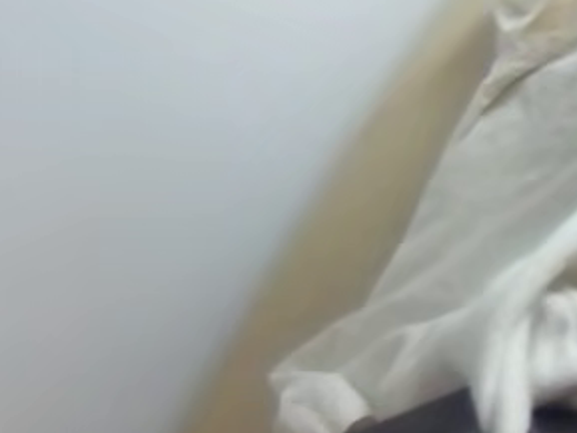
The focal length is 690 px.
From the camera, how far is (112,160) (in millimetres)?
682

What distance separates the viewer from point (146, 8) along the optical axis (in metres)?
0.69

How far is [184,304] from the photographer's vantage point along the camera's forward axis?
0.73 metres

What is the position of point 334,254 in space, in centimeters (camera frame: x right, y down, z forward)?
(3.8, 3.2, 58.1)

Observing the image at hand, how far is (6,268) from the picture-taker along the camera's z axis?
64.0 cm

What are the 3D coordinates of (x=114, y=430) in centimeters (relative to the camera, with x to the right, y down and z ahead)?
(-19.4, 21.9, 69.3)

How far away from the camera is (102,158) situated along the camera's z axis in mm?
677

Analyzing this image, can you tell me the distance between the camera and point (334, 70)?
788 mm

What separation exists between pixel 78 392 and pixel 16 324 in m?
0.09

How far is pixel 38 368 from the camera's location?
657 millimetres

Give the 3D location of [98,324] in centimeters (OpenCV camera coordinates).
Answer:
(-19.8, 10.6, 68.3)

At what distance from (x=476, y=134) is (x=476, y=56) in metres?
0.14

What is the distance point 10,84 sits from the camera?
0.63m

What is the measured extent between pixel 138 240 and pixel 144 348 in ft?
0.36

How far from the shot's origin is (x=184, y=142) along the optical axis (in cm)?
71.7
